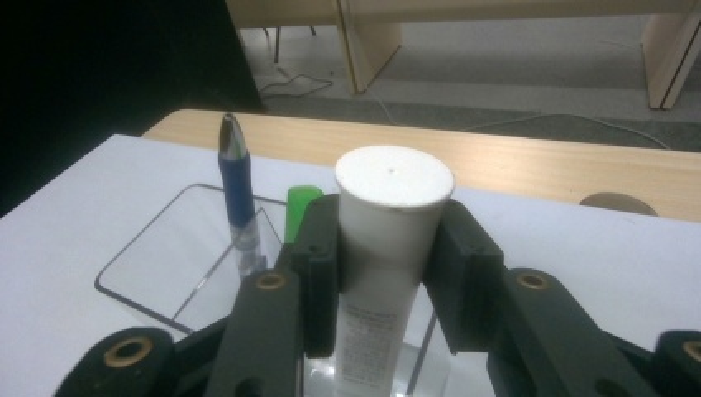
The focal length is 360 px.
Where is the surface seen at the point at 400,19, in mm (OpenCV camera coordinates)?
(208, -734, 1463)

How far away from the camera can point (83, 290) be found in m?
0.28

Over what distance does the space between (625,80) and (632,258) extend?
1669mm

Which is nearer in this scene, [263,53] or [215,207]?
[215,207]

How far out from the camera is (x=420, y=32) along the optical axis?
2174mm

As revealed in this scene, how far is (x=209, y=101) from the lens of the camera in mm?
1172

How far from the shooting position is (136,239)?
0.15m

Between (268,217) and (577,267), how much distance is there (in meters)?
0.18

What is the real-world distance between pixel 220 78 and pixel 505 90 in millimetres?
1189

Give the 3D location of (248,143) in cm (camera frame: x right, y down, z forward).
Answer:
(-12.0, -6.6, 42.5)

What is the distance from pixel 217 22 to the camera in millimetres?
1144

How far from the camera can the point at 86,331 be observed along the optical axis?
25.1 centimetres

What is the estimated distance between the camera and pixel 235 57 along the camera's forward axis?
1.24 m

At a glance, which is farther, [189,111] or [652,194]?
[189,111]

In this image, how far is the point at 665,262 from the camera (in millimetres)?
206

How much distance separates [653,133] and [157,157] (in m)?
1.52

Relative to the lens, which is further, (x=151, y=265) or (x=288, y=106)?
(x=288, y=106)
